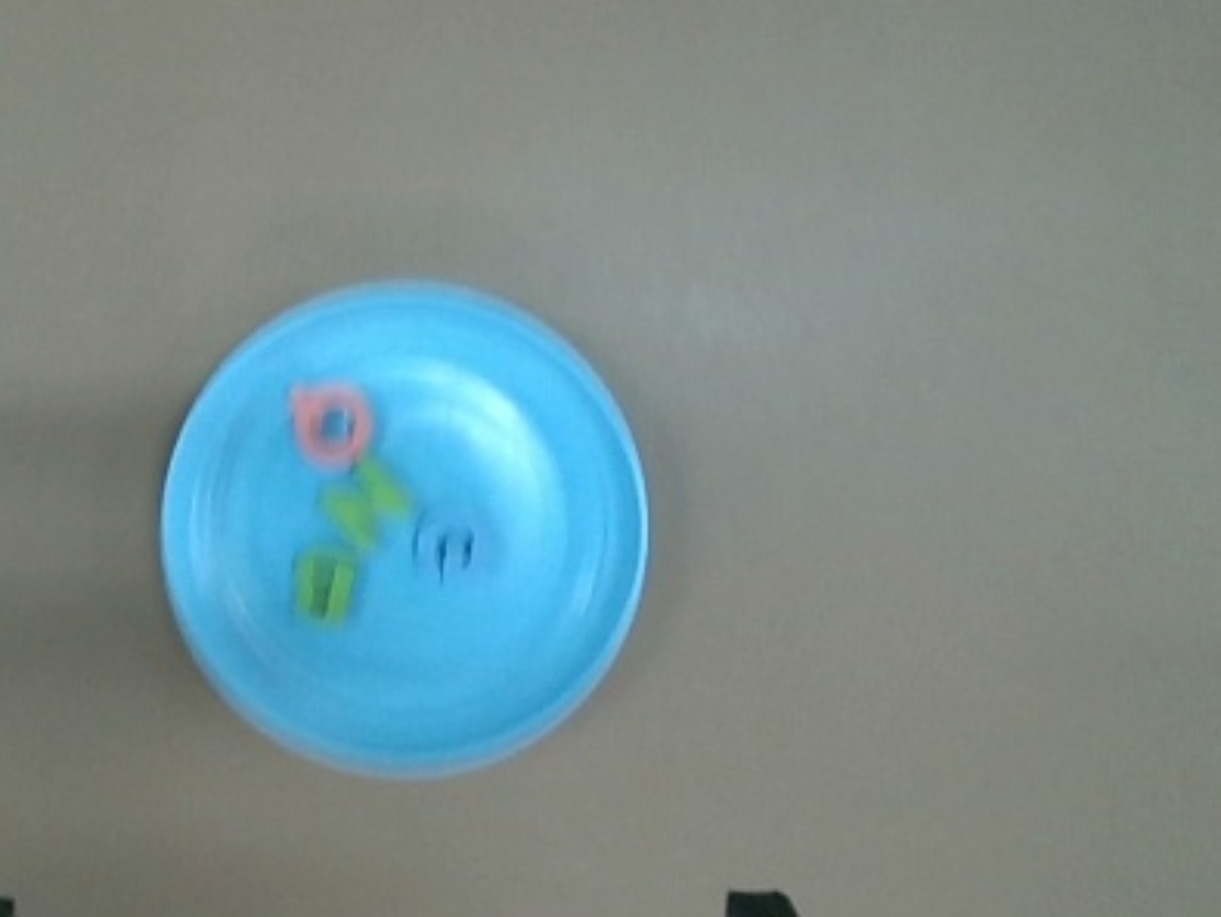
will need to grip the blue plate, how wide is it 19.8 cm
